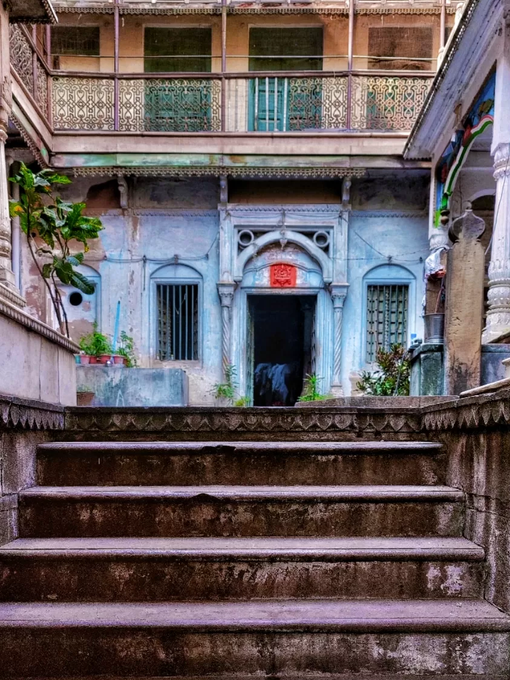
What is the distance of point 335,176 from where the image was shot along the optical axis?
32.3 ft

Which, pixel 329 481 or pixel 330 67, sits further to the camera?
pixel 330 67

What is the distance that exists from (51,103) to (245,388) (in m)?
6.13

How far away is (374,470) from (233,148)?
26.3ft

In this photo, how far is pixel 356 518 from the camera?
2.59 m

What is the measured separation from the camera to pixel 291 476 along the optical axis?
288 cm

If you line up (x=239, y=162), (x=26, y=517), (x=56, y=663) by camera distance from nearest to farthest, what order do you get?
(x=56, y=663) < (x=26, y=517) < (x=239, y=162)

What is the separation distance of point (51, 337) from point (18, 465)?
4.61 feet

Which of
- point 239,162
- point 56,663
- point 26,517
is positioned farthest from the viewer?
point 239,162

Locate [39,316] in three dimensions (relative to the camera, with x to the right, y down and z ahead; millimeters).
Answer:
(-3996, -432, 10078)

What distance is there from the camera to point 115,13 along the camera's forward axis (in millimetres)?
9852

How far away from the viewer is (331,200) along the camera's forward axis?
10.4 meters

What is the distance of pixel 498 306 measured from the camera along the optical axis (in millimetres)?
6204

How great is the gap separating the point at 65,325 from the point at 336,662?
3.78 m

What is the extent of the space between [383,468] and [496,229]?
4827 millimetres

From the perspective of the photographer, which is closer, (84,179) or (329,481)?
(329,481)

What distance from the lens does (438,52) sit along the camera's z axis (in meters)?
10.6

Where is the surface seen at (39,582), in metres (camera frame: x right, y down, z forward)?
(-0.93, 1.04, 2.31)

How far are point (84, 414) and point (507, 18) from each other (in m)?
6.23

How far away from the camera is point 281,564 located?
7.59 feet

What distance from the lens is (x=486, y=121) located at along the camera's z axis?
7.01 meters

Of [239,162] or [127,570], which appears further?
[239,162]

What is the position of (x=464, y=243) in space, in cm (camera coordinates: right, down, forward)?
(169, -77, 442)
